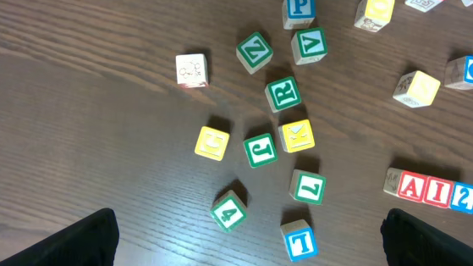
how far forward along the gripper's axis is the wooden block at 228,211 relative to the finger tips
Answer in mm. 149 mm
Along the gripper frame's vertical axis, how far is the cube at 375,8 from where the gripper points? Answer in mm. up: 58 mm
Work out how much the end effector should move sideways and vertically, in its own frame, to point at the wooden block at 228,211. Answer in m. left: 0.020 m; down: 0.132 m
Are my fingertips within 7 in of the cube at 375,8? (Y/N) N
